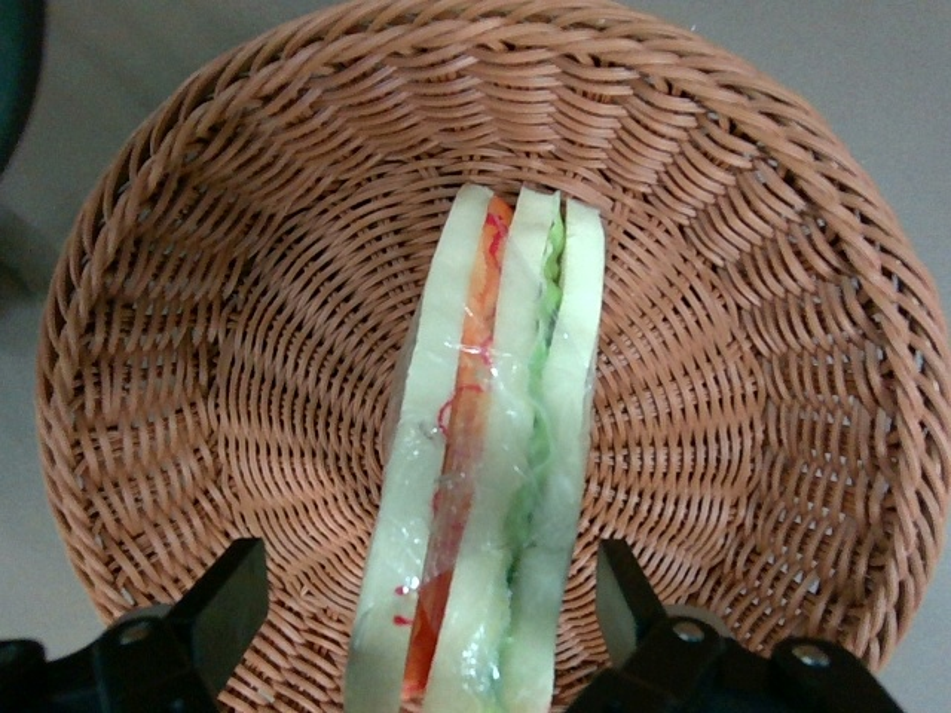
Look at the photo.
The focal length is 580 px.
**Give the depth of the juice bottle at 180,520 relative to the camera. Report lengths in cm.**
Not visible

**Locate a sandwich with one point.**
497,490

